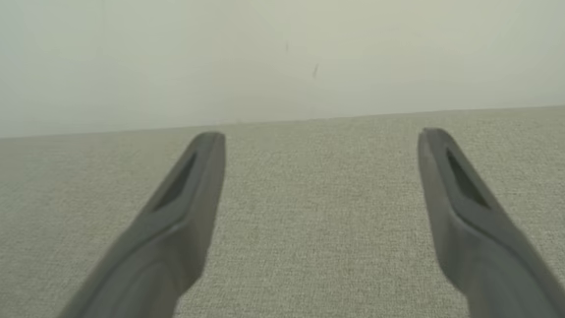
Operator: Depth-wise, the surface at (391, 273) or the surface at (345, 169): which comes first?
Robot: the surface at (391, 273)
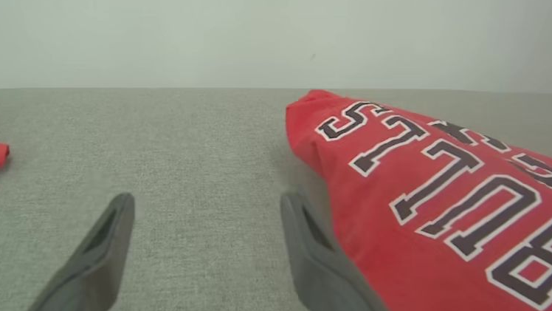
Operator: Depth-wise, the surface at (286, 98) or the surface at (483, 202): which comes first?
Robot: the surface at (483, 202)
